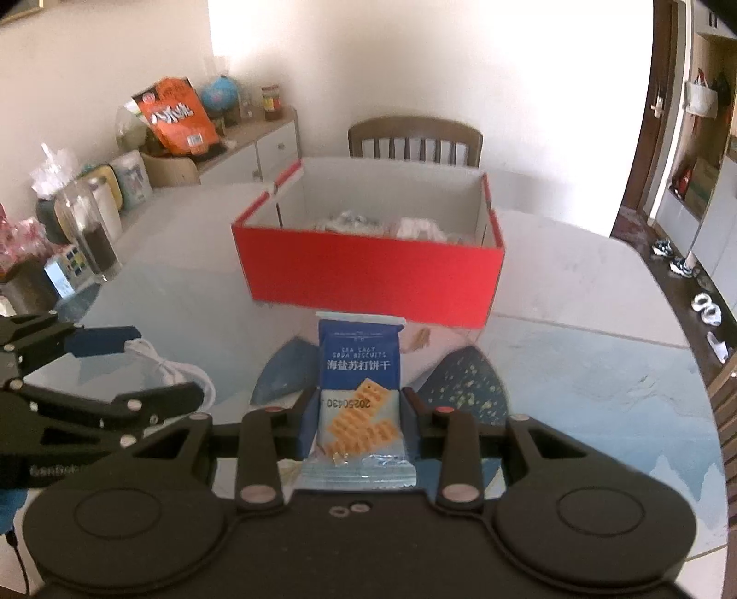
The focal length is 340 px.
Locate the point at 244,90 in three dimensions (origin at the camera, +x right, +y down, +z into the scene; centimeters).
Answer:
(-45.9, -87.1, 107.8)

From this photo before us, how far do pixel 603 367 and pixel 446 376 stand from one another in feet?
0.629

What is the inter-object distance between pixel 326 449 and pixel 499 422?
0.214 metres

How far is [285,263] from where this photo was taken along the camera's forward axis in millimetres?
353

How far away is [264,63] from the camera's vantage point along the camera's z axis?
3.274ft

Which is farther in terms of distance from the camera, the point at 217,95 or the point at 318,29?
the point at 217,95

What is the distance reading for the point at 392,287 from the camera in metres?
0.345

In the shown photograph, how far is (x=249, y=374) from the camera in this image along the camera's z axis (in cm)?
32.9

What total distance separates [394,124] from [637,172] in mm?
2531

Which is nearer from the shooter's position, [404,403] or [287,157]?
[404,403]

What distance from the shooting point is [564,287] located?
41.2 centimetres

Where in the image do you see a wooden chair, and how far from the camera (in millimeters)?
(414, 132), 1024 millimeters

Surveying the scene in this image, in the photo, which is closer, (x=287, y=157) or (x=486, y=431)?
(x=486, y=431)

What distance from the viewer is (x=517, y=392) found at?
11.92 inches

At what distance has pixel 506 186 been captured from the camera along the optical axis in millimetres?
1125

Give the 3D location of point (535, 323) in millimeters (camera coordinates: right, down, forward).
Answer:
(205, 12, 368)

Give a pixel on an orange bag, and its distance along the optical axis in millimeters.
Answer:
(177, 115), 637 millimeters

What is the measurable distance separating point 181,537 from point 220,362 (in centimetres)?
32.4

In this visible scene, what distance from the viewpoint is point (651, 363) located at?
0.308 m
